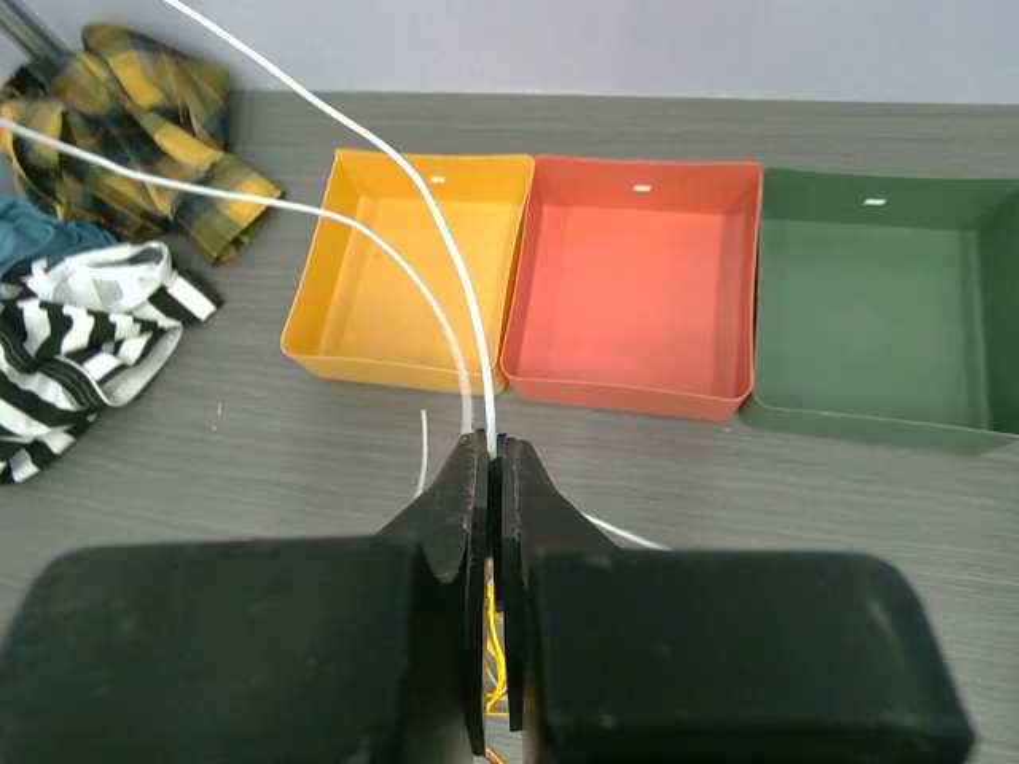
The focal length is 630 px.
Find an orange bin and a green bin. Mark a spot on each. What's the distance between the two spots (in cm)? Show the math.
Orange bin: at (631, 314), depth ≈ 53.1 cm
Green bin: at (889, 277), depth ≈ 50.8 cm
Gap in the image plane ≈ 21.0 cm
Depth gap = 53.1 − 50.8 = 2.3 cm
Straight-line distance = √(gap in the image plane² + depth gap²) = √(21.0² + 2.3²) = 21.1 cm
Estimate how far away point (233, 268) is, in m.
0.612
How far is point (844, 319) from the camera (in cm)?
50.2
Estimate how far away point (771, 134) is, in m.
0.574
